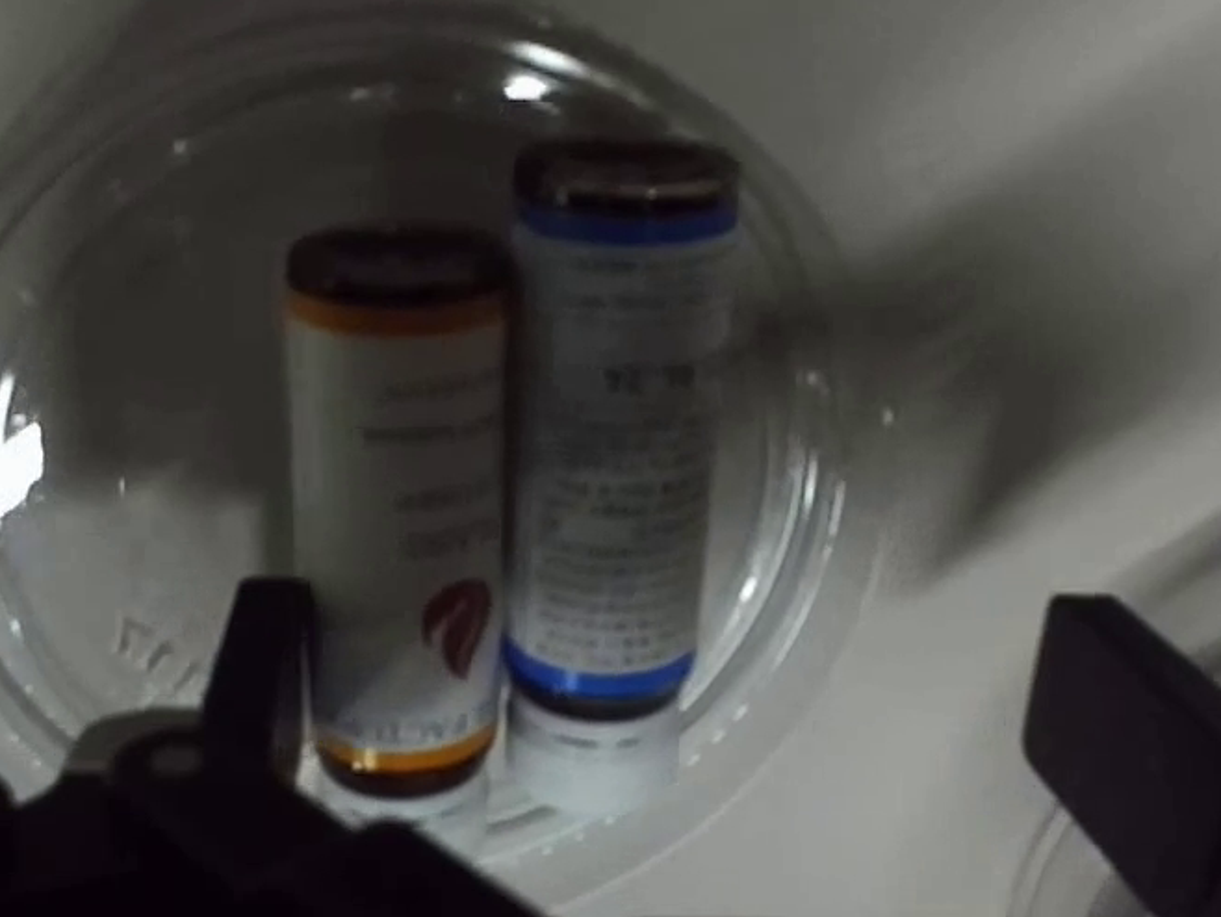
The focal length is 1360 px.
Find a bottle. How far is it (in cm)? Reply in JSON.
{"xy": [629, 201], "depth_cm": 13.7}
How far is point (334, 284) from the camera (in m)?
0.140
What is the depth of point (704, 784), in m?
0.198
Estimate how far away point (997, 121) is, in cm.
16.3
